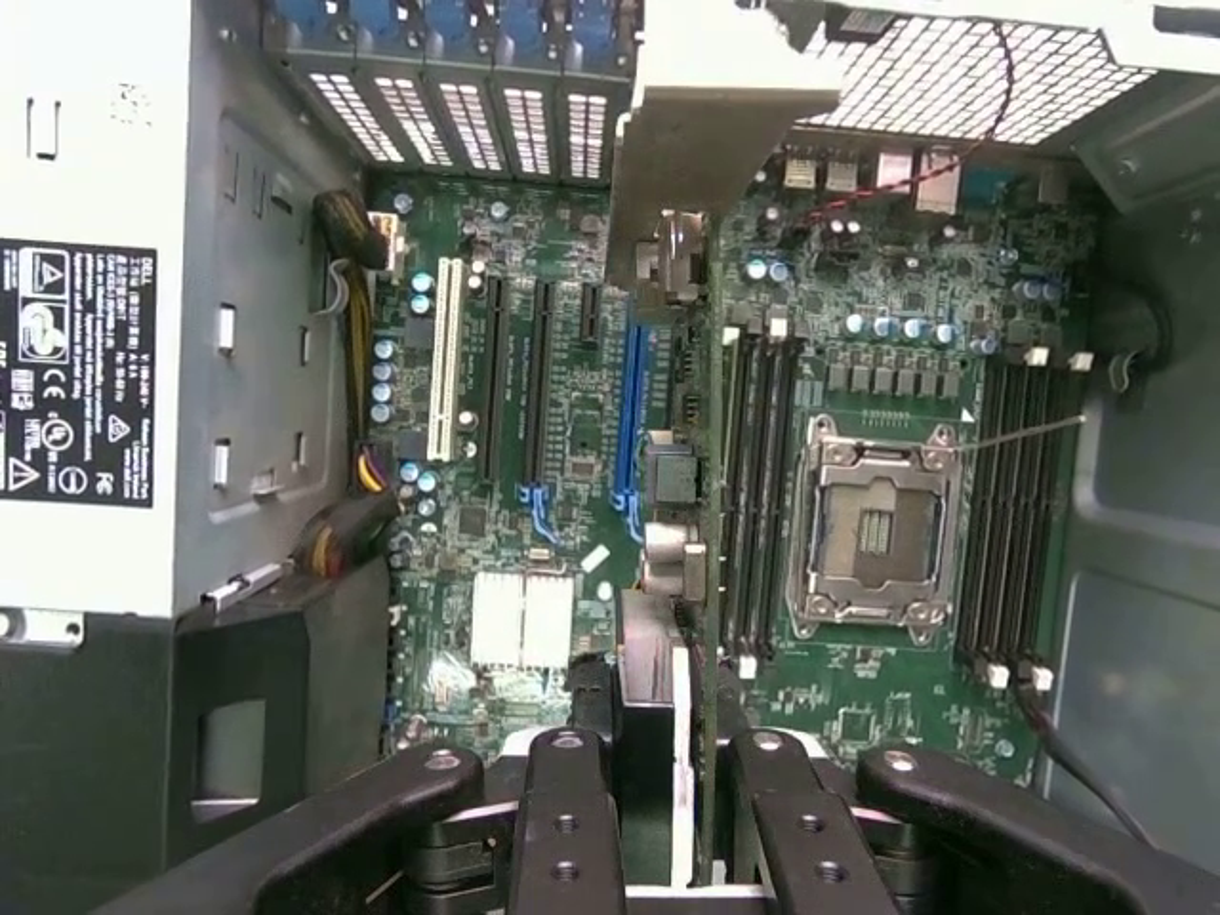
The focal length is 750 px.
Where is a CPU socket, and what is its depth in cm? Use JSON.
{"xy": [879, 504], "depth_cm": 33.9}
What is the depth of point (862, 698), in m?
0.348
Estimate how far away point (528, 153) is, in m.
0.291
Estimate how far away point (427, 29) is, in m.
0.213
